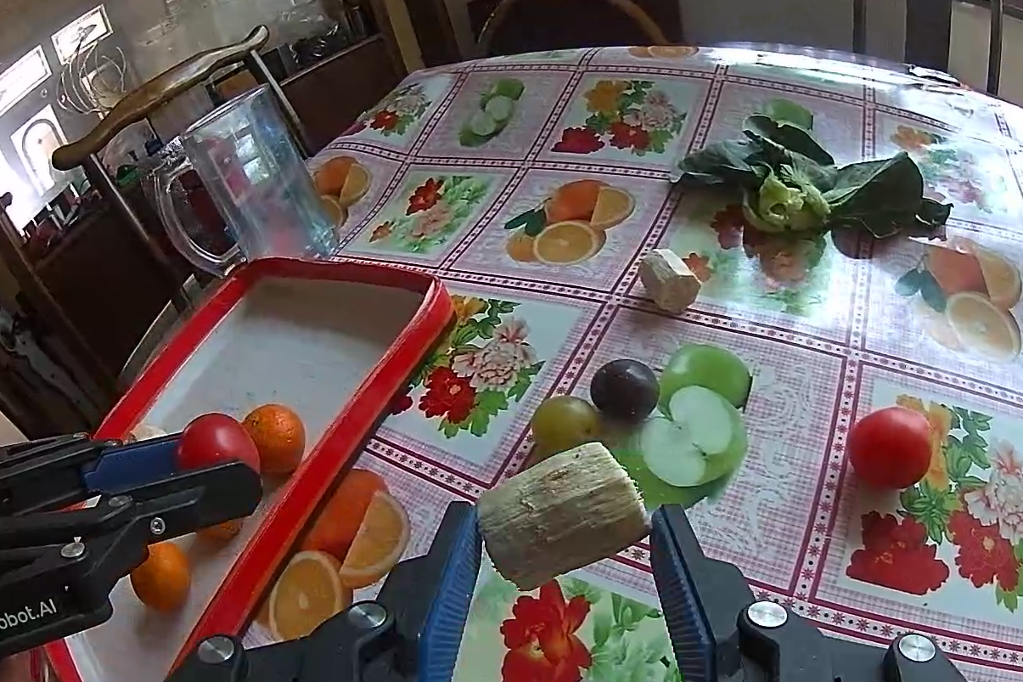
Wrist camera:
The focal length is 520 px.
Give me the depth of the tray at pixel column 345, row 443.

I'd estimate 21.8 cm.

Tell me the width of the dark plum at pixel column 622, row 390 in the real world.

It's about 2.8 cm across.

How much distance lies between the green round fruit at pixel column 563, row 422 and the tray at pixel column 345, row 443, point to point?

roughly 9.9 cm

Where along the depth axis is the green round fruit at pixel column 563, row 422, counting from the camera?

Its depth is about 19.9 cm.

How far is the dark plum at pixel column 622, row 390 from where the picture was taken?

Estimated at 20.7 cm.

